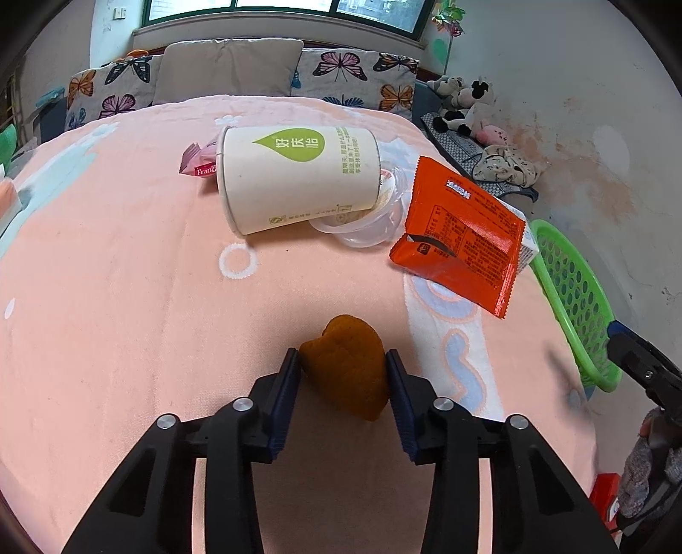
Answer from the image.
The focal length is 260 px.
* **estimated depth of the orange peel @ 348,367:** 11 cm
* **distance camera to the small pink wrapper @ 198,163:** 15 cm
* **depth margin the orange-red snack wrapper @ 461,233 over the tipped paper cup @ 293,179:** 5 cm
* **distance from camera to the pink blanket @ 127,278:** 13 cm
